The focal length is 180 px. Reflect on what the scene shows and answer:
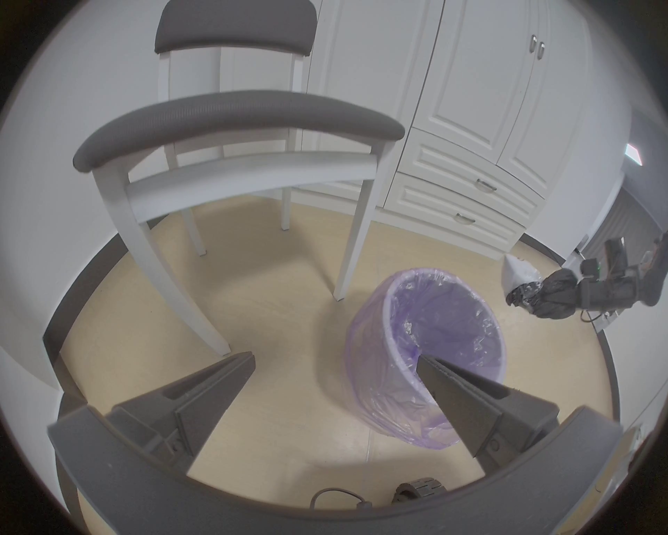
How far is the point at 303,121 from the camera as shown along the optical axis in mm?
132

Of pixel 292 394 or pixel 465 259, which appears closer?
pixel 292 394

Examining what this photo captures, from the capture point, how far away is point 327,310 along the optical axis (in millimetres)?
491

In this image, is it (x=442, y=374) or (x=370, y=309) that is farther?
(x=370, y=309)

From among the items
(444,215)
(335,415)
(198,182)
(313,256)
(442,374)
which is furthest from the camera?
(444,215)

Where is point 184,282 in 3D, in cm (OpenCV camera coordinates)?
(-46.4, 4.4, 46.1)

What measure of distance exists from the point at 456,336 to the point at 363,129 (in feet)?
1.209

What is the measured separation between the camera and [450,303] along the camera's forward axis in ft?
0.986

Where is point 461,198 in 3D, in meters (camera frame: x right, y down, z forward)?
(0.567, -0.308, 0.662)

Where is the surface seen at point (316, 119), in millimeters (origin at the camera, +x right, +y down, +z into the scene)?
(-16, -137, 137)

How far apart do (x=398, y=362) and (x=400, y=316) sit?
13.1 cm

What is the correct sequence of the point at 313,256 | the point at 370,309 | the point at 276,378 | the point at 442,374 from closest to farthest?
the point at 442,374
the point at 370,309
the point at 276,378
the point at 313,256

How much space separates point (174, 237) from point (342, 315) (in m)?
0.720

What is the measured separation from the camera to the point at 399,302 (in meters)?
0.273

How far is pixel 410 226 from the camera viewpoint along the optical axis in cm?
84.4

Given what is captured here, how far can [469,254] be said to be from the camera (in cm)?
83.0

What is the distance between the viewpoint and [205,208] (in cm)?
73.2

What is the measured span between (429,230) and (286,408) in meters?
0.918

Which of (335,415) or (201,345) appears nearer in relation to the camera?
(335,415)

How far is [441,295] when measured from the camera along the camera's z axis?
0.304 m

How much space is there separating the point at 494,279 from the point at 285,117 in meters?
1.066

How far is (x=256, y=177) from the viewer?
16.4 cm

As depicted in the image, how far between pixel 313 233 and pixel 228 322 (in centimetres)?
45.6
